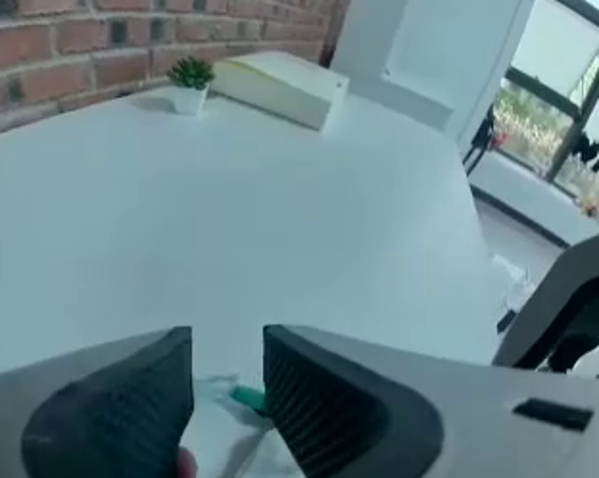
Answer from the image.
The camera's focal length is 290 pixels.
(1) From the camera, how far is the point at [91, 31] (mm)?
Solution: 273 mm
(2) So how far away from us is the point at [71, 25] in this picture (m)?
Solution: 0.242 m
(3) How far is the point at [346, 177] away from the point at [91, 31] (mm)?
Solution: 433 mm
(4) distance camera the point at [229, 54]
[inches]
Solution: 24.2 in
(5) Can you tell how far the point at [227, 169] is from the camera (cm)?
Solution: 33.6 cm
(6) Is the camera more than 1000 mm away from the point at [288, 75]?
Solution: Nope
